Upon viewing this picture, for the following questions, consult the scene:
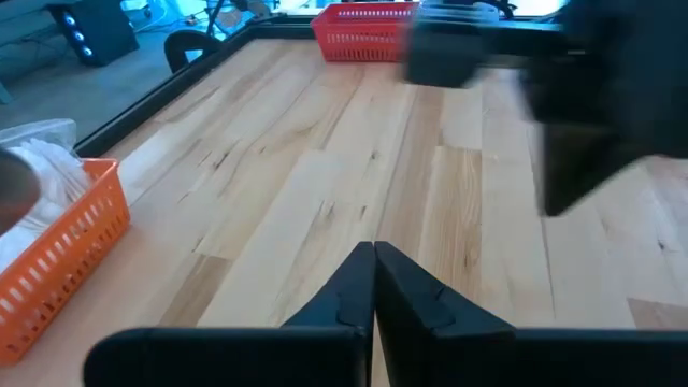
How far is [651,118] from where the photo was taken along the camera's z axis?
93 mm

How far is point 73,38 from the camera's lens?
275.9 centimetres

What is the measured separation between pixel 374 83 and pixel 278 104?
0.132m

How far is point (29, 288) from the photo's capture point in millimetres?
215

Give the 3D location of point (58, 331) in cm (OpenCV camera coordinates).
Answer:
(-19.3, 9.0, 23.1)

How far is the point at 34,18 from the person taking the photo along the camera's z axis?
9.302 feet

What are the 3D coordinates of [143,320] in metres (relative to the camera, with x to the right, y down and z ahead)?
(-0.136, 0.083, 0.232)

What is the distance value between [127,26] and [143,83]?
0.921 m

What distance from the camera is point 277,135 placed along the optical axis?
1.273 ft

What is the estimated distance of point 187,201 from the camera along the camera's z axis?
319 millimetres

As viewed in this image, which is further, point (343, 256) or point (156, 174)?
point (156, 174)

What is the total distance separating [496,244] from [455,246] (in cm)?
3.0

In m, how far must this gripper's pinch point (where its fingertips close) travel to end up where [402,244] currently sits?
0.159

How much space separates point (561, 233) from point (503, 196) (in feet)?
0.172

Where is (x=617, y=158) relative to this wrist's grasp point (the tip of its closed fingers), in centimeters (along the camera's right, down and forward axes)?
(10.7, -3.6, 4.0)

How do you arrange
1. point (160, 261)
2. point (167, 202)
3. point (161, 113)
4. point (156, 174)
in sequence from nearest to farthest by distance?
1. point (160, 261)
2. point (167, 202)
3. point (156, 174)
4. point (161, 113)

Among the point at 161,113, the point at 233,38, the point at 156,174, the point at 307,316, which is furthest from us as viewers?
the point at 233,38

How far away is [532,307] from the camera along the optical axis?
0.219 m

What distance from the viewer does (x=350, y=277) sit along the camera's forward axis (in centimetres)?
7.8

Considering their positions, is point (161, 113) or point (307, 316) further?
point (161, 113)

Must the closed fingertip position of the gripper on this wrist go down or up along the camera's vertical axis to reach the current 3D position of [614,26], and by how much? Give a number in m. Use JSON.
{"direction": "up", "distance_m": 0.075}

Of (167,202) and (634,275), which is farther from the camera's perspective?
(167,202)

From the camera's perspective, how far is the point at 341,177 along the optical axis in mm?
327

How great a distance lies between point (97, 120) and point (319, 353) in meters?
2.719

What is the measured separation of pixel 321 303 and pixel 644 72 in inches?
4.30

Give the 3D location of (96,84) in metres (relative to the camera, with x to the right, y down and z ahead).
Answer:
(-1.902, -0.857, 2.620)

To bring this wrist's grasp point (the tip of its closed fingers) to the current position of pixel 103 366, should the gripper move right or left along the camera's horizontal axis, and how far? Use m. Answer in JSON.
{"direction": "left", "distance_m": 0.034}
